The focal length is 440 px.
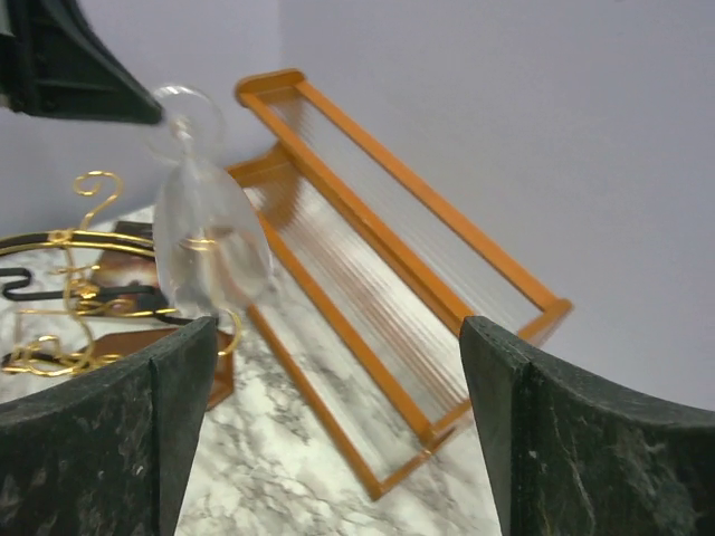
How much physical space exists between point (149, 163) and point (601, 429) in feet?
2.974

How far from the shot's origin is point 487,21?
0.535 meters

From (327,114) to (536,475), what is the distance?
22.31 inches

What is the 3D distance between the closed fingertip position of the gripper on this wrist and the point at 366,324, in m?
0.585

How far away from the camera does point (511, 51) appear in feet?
1.738

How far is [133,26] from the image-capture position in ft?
2.178

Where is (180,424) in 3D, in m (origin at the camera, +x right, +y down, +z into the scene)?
(-0.048, 0.041, 0.116)

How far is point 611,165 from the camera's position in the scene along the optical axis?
49.8 centimetres

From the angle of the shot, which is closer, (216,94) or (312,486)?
(312,486)

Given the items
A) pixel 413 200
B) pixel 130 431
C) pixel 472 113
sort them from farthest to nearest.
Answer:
pixel 472 113
pixel 413 200
pixel 130 431

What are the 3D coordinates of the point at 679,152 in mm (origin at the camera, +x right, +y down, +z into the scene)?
(326, -120, 442)

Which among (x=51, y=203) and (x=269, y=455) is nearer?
(x=269, y=455)

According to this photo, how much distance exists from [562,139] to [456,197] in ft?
0.646

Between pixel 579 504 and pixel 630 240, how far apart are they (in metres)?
0.533

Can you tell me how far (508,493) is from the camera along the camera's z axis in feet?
0.350

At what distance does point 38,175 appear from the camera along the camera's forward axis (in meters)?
0.708

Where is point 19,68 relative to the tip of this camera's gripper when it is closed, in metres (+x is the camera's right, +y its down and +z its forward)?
(-0.221, -0.153, 0.143)

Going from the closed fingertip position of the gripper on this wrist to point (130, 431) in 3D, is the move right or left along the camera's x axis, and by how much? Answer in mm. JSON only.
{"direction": "left", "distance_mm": 41}

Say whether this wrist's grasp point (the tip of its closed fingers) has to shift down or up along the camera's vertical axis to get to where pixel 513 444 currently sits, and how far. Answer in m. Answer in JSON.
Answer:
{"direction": "down", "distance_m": 0.023}

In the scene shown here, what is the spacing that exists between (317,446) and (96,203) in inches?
23.62

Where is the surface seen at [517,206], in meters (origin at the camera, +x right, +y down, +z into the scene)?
(0.222, -0.090, 0.617)

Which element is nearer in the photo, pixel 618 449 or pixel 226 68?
pixel 618 449

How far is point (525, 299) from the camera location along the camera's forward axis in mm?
434

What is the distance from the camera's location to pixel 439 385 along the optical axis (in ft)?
2.208

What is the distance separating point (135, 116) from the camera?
0.337 metres

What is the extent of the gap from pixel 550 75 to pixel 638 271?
10.12 inches

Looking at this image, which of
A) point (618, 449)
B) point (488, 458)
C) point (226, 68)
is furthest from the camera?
point (226, 68)
